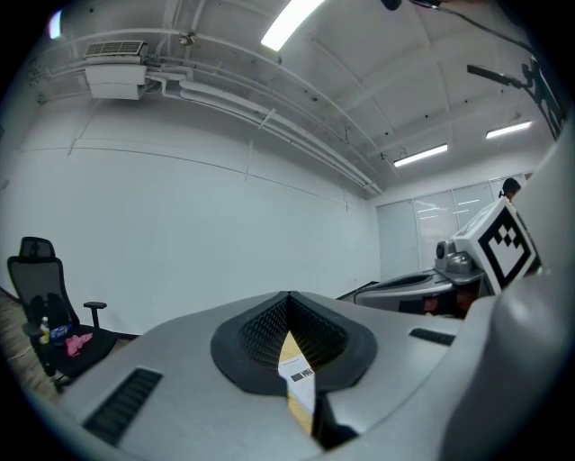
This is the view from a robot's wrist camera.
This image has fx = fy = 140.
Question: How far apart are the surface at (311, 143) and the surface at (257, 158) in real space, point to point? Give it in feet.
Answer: Approx. 3.1 feet.

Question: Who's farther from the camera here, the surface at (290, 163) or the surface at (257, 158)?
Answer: The surface at (290, 163).

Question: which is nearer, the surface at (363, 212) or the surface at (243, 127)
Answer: The surface at (243, 127).

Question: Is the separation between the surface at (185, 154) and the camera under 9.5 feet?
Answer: Yep.

